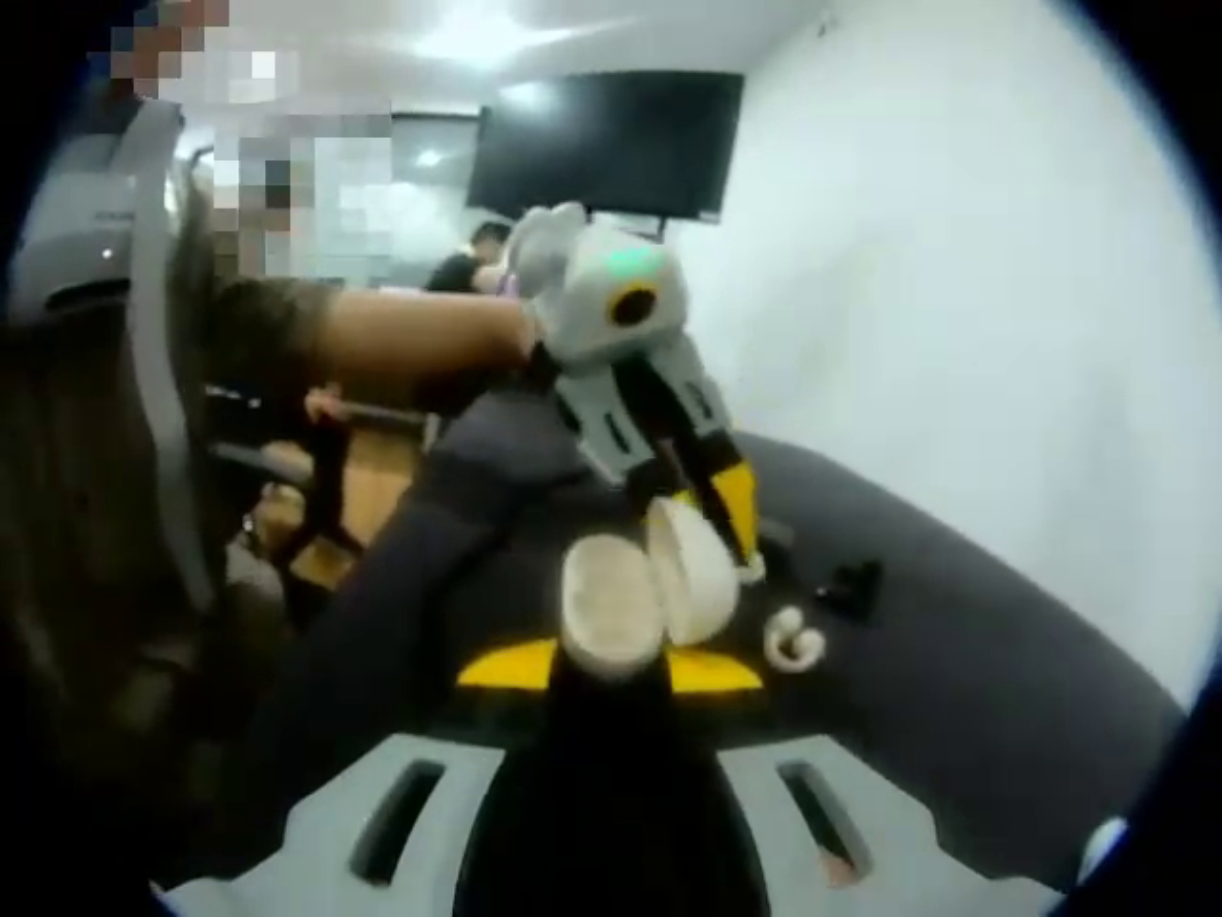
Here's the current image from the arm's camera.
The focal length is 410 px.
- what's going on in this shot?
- A gripper with yellow-tipped jaws is at a small open white case on a dark grey surface, with a second similar gripper reaching in, a person's arm behind it, and a screen in the background.
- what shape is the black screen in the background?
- It's a wide rectangle.
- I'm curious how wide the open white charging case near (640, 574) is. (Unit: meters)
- About 0.050 metres.
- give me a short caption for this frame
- Two grippers at an open white case
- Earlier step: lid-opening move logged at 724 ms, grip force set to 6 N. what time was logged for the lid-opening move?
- 724 ms
